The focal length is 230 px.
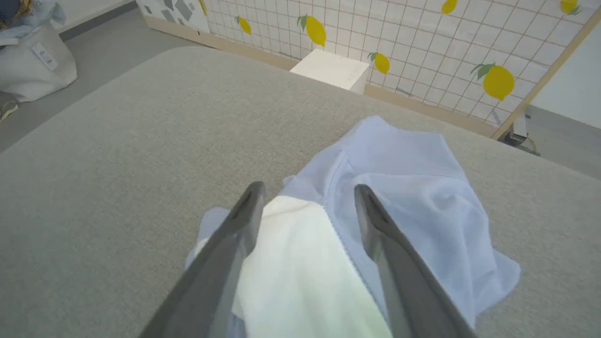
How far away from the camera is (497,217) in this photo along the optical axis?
21.9 cm

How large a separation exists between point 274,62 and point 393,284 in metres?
1.103

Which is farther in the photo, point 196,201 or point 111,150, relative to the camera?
point 111,150

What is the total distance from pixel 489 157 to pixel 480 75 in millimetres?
545

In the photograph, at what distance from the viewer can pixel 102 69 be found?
1127 millimetres

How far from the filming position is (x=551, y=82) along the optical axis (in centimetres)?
71.2

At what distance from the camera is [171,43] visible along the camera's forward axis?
1.237 meters

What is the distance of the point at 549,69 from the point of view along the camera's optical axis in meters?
0.554

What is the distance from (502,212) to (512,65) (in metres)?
0.616

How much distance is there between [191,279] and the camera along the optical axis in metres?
0.062

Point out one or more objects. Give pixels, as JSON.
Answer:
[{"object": "blue cloth", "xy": [404, 188]}, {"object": "white bag", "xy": [32, 66]}]

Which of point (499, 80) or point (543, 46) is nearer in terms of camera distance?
point (543, 46)

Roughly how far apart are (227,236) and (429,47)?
82.0cm

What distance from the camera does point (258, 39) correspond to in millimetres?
989

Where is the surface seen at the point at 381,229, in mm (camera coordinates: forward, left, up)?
(80, -28, -21)

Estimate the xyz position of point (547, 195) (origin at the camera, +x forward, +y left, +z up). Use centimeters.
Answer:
(23.8, -26.9, -2.9)

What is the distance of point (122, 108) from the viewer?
1.110 ft

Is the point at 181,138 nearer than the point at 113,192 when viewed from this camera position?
No
